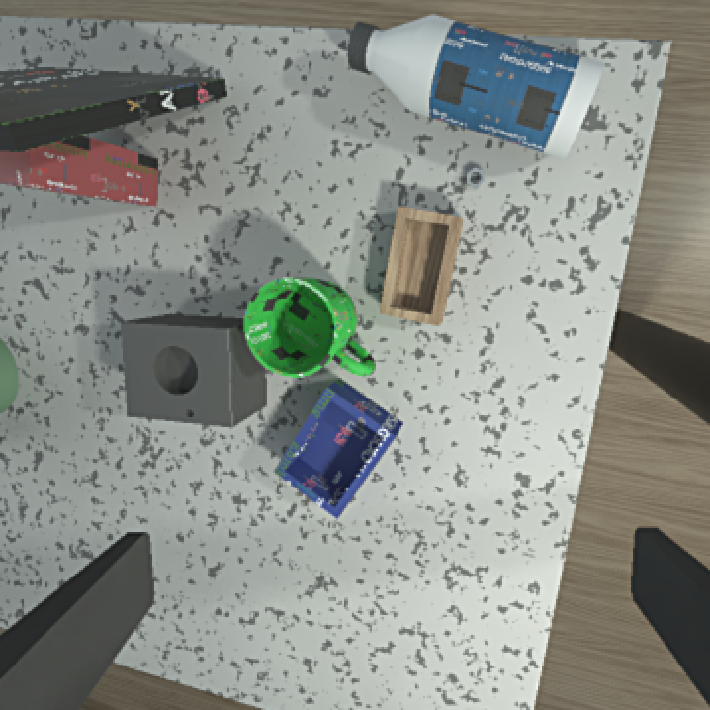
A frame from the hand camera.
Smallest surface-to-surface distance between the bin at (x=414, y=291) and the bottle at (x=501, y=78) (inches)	2.3
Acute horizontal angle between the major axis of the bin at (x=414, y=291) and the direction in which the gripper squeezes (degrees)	79
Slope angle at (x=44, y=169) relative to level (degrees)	90
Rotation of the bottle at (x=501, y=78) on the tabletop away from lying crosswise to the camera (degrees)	18
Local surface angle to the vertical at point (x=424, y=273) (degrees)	90
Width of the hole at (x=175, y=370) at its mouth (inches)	1.6
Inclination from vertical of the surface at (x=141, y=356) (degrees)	90
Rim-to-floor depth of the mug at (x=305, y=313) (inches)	2.2
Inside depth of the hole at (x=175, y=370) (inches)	0.6
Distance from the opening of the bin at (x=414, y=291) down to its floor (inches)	0.7
